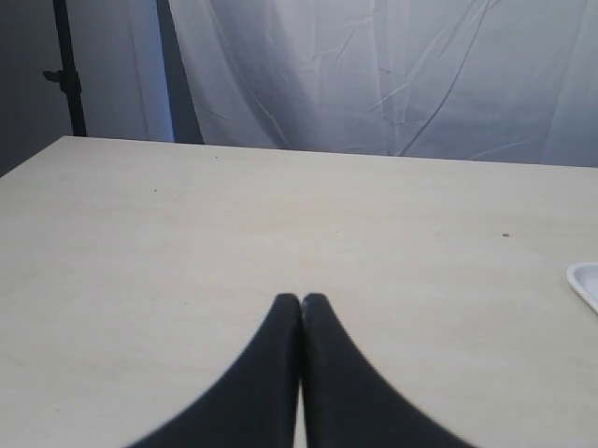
Measured in 3D, the distance from the spot at pixel 448,289 to the spot at pixel 231,229 is 9.1 inches.
Of the pair the spot at pixel 448,289 and the spot at pixel 231,229, the one farther out is the spot at pixel 231,229.
The camera sees the spot at pixel 274,367 at a depth of 3.2 inches.
From where the picture was taken, the spot at pixel 285,122 is about 34.1 inches away.
The depth of the spot at pixel 216,417 is 2.5 inches.
From the lens, the spot at pixel 400,427 is about 2.5 inches away.
The camera sees the spot at pixel 392,368 at a depth of 13.4 inches.
